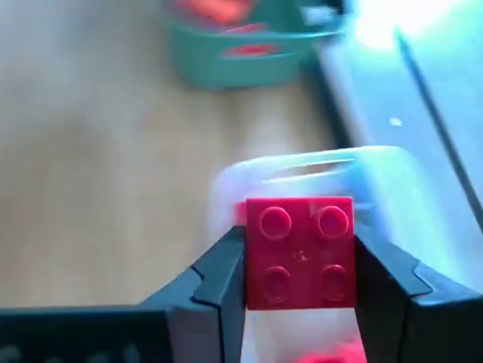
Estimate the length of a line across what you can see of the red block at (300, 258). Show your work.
Actual size ~ 2.9 cm
Edge pixels: (299, 197), (301, 307)
Size in pixels = sqrt((301 - 299)**2 + (307 - 197)**2) = 110 px
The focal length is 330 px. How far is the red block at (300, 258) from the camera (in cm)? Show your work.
Depth = focal length * actual size / size in pixels = 330 * 2.9 / 110 = 8.7 cm
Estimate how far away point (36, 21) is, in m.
0.248
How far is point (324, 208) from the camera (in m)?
0.090
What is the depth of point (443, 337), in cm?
5.1
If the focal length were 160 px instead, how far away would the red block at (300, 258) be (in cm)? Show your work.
Depth = focal length * actual size / size in pixels = 160 * 2.9 / 110 = 4.2 cm
